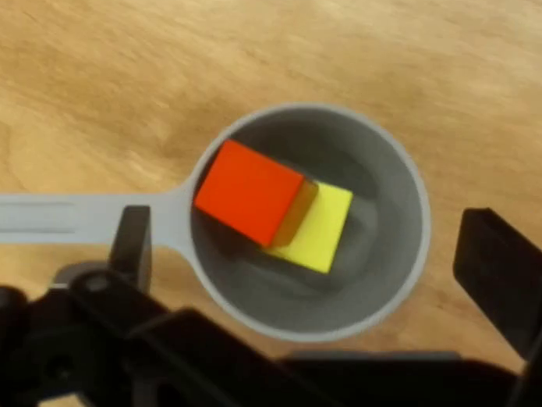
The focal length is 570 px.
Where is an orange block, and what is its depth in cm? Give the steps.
Position in the image: (253, 194)
Endpoints: (238, 230), (273, 160)
Span in the image = √((273 - 238)² + (230 - 160)²) = 78 px
Physical span ≈ 2.7 cm
Depth = focal length × physical span / span in the image = 570 × 2.7 / 78 = 19.7 cm
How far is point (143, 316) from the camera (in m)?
0.100
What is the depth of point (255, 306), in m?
0.220
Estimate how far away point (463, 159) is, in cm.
25.3
